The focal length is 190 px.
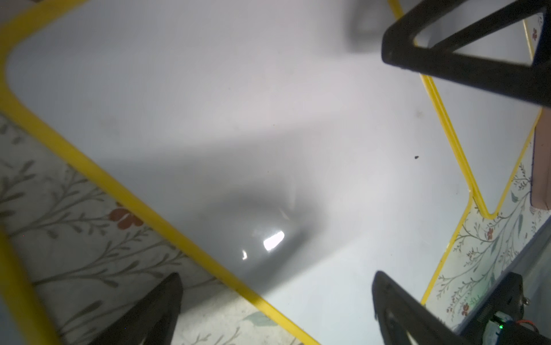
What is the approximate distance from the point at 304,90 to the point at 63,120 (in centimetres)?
11.3

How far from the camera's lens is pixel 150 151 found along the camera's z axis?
89 mm

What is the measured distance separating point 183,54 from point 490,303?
0.41 m

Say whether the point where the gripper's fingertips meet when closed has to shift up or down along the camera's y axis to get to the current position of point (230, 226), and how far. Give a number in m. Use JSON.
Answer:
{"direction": "up", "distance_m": 0.023}

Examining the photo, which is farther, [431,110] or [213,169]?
[431,110]

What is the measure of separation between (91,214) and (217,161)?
0.06m

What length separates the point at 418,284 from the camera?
184 millimetres

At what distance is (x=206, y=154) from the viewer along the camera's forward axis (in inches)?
3.89

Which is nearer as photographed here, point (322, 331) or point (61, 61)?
point (61, 61)

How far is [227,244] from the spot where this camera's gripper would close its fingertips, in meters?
0.03

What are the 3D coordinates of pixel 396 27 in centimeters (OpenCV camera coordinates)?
(5.5, -6.2, 8.8)

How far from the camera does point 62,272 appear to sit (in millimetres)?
80

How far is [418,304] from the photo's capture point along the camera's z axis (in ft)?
0.24

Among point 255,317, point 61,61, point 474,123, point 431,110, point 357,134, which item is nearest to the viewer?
point 61,61

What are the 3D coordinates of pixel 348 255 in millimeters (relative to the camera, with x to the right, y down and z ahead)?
(55, 58, 144)

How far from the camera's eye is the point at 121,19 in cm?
8.2

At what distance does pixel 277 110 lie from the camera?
112mm

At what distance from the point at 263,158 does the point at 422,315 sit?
0.298 ft

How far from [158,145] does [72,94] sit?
0.04 meters

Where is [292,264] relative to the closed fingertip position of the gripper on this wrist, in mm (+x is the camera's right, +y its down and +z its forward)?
(11, 6, 30)

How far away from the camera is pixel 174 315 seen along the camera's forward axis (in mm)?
89

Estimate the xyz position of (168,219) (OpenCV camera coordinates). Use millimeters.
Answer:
(-52, 22, 94)

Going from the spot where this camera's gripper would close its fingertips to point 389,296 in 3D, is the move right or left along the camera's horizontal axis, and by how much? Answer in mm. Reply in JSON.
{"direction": "right", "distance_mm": 47}

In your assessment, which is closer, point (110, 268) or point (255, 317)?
point (110, 268)

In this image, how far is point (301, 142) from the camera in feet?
0.39

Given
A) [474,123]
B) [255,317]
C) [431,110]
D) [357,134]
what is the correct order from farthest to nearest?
1. [474,123]
2. [431,110]
3. [357,134]
4. [255,317]

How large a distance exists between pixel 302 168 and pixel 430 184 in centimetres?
14.0
